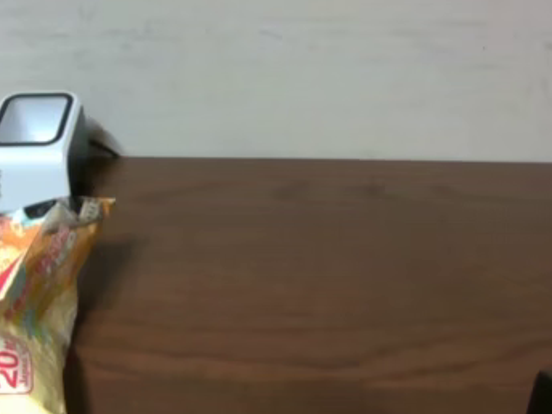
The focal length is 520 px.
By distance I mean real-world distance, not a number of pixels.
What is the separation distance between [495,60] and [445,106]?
0.067 m

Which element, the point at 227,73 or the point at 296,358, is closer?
the point at 296,358

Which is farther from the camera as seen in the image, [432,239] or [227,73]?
[227,73]

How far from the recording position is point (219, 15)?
1.791 ft

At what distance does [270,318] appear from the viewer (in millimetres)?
365

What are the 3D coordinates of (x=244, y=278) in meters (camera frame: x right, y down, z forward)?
(-0.025, 0.056, 0.406)

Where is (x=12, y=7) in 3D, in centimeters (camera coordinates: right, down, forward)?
(-27.6, -20.8, 54.0)

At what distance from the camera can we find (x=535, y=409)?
9.4 centimetres

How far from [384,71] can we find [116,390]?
1.403ft

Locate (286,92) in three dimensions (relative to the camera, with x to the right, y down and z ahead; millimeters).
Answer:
(11, -126, 584)

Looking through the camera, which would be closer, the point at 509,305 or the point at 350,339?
the point at 350,339

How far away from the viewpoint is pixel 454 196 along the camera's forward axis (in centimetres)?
53.6

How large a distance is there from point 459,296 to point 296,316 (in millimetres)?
126

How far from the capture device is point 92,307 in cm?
37.2

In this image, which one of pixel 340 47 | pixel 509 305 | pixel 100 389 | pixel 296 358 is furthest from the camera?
pixel 340 47

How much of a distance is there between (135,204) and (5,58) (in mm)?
230

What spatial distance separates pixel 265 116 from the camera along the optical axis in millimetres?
597

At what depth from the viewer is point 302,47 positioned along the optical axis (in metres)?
0.562

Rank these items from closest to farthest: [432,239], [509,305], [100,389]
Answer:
[100,389], [509,305], [432,239]

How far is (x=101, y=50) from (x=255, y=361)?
39.7 centimetres

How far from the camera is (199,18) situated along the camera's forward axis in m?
0.548

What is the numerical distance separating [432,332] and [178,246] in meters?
0.217

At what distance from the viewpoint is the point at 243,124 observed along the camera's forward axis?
0.601 metres
